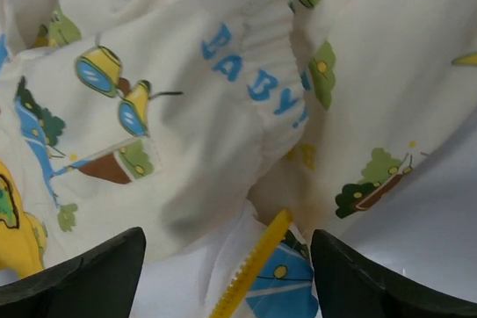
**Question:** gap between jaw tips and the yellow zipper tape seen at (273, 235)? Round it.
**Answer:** about 2 cm

